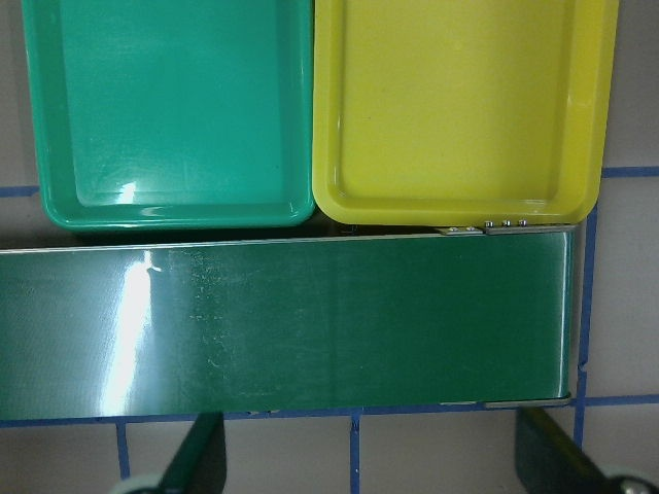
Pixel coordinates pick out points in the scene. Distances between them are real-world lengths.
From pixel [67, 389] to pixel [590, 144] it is 52 centimeters.
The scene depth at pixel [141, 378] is 42 centimeters.
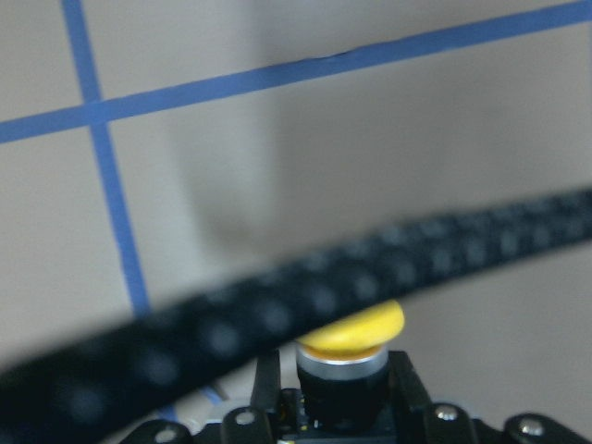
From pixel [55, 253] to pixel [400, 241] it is 18 centimeters.
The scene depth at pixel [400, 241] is 18 centimeters.
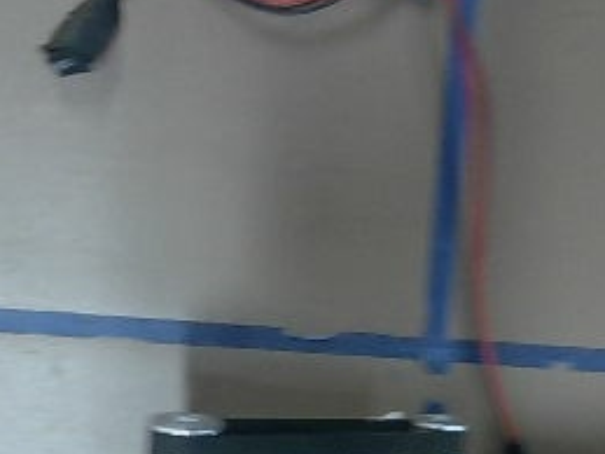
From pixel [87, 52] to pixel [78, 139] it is 4 centimeters.
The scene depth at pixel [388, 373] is 46 centimeters.
